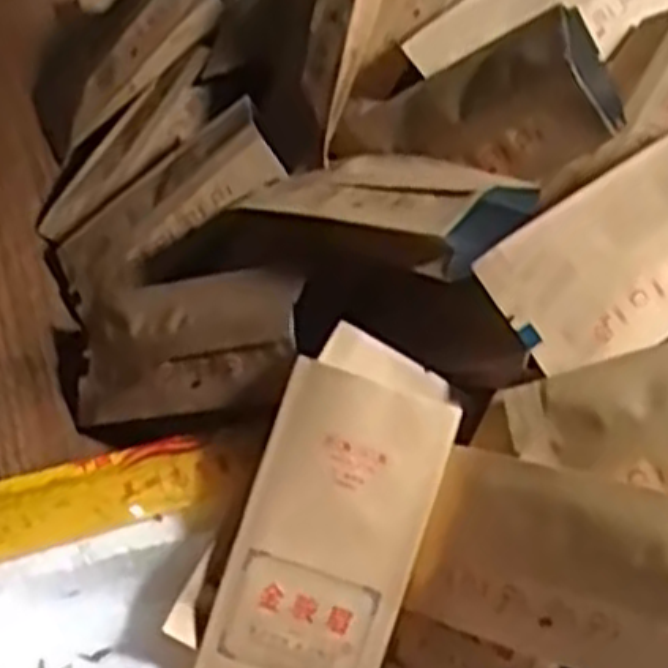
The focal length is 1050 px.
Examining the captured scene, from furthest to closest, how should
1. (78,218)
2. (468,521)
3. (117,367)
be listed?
(78,218) → (117,367) → (468,521)

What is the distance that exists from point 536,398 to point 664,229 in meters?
0.064

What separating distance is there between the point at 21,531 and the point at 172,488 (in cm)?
4.7

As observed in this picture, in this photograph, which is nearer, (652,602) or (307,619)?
(652,602)

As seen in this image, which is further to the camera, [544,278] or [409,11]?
[409,11]

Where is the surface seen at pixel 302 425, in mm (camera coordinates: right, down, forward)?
(-9, 27, 312)

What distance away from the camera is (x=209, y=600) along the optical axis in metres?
0.320

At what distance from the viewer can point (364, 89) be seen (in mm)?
426

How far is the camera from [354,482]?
30.9cm

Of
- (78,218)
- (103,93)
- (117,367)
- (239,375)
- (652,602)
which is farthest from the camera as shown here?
(103,93)

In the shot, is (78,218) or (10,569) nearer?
(10,569)

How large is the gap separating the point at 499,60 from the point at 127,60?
8.69 inches

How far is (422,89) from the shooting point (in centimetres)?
38.5

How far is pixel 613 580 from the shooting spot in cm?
25.9

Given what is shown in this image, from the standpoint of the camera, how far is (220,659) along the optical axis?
1.022ft

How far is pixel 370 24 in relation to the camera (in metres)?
0.425

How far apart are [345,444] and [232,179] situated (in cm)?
15.7

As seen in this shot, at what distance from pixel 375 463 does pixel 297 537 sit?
0.032m

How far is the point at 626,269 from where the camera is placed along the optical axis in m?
0.313

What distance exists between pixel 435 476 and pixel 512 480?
0.026 metres

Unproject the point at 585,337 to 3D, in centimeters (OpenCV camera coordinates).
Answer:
(7.6, 0.1, 31.3)

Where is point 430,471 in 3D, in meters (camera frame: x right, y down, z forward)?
(0.029, 0.041, 0.311)

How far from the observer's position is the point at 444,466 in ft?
1.025
